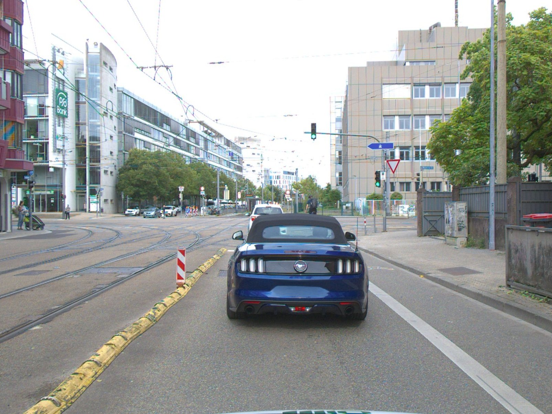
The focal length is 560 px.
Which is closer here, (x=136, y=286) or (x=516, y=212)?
(x=136, y=286)

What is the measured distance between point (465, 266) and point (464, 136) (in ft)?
47.1

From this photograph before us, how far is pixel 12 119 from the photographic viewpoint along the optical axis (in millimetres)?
31928

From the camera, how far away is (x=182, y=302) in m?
8.84

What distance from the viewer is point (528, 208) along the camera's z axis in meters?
14.5

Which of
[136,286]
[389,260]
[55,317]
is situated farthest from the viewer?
[389,260]

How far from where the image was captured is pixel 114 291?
10015mm

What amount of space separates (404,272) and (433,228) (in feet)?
35.9

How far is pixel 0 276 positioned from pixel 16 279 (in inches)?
40.0

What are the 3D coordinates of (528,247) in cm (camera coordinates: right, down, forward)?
(404, 61, 879)

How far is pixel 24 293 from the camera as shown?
32.3 feet

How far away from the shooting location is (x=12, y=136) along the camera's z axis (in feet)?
106

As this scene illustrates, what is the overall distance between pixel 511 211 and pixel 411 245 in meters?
4.79

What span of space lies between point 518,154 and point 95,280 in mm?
24827

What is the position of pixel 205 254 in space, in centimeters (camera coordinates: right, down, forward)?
(-214, 139, 1715)

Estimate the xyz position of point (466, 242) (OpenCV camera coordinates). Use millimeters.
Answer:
(6094, 1087, 17551)

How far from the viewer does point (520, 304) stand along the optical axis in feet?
26.5

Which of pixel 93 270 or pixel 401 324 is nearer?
pixel 401 324

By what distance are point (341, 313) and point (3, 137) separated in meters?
30.4

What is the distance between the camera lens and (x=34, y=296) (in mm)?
9489

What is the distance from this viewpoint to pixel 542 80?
78.8 feet

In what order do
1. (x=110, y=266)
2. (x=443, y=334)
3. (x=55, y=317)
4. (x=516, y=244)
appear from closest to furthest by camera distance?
(x=443, y=334), (x=55, y=317), (x=516, y=244), (x=110, y=266)

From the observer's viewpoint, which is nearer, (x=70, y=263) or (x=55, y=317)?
(x=55, y=317)
